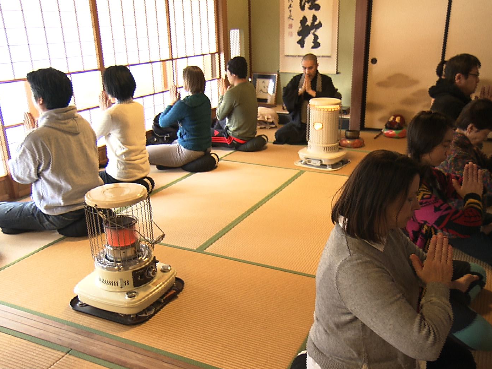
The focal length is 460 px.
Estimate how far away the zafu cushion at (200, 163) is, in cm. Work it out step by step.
Edge pixels: (185, 171), (216, 153)
True size ≈ 35.0 cm
Size in pixels = √((216 - 185)² + (171 - 153)²) = 36 px
Distance = focal length · true size / size in pixels = 460 · 35.0 / 36 = 447.2 cm
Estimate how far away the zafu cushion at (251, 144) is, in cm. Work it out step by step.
Edge pixels: (237, 150), (266, 135)
True size ≈ 36.8 cm
Size in pixels = √((266 - 237)² + (150 - 135)²) = 33 px
Distance = focal length · true size / size in pixels = 460 · 36.8 / 33 = 513.0 cm
